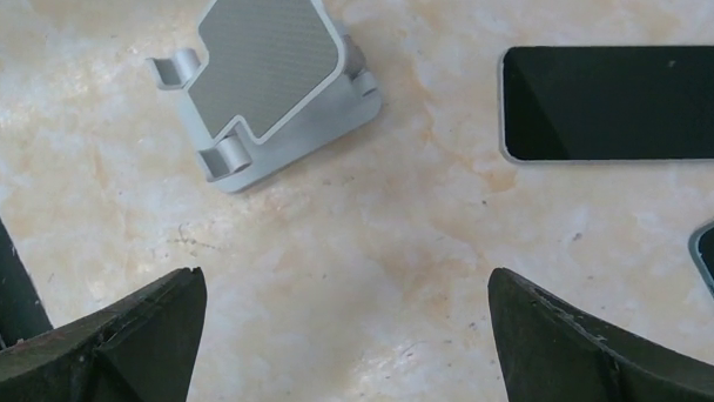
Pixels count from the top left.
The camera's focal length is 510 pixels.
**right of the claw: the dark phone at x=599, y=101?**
yes

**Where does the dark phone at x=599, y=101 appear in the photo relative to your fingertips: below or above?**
above

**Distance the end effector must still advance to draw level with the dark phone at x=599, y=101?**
about 16.5 cm

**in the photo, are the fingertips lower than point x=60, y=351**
no

